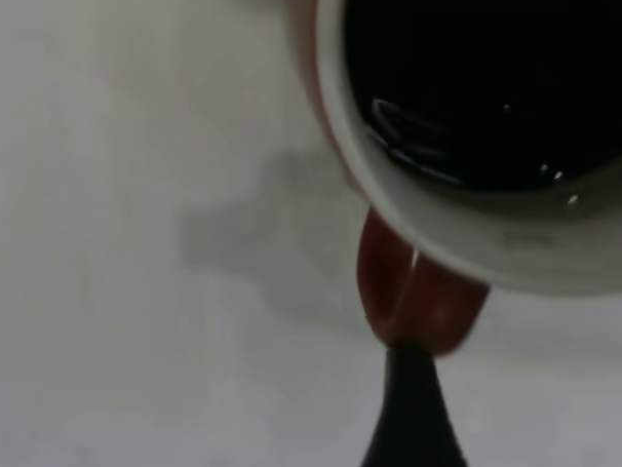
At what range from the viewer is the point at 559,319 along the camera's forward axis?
0.231 m

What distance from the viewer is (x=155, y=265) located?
0.749 ft

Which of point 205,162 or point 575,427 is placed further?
point 575,427

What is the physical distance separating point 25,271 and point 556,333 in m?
0.197

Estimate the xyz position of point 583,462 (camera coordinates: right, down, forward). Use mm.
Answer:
(113, 95, 262)

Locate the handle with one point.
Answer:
(419,296)

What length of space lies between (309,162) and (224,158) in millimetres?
28

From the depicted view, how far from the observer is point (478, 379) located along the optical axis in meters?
0.245

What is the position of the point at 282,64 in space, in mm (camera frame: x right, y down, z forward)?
(-9, -52, 195)

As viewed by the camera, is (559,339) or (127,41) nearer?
(127,41)

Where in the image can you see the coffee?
(491, 81)

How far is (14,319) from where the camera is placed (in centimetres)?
24.2

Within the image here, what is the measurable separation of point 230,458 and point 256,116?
15.1cm

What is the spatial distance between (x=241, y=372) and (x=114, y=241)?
71mm

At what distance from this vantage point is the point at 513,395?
0.248 meters

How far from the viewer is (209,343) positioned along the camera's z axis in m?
0.243

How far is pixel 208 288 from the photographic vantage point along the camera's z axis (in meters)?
0.232

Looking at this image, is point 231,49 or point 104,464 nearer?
point 231,49

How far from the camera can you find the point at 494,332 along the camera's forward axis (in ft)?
0.771
